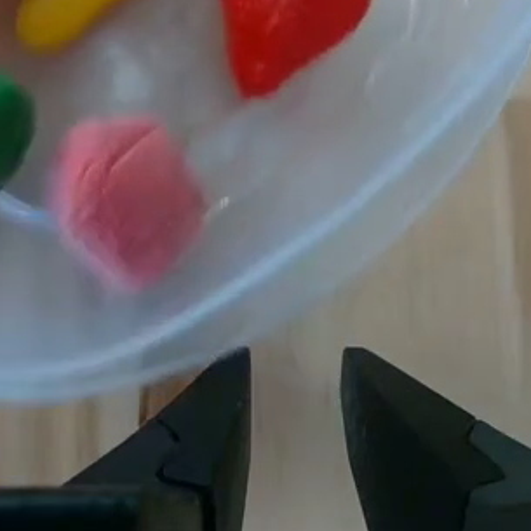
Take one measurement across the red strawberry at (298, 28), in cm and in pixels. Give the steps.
Actual span ≈ 2.9 cm
Edges: (227, 28), (354, 28)
Span in pixels = 354 - 227 = 127 px
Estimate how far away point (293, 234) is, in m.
0.14
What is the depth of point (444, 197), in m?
0.14
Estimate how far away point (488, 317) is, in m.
0.14
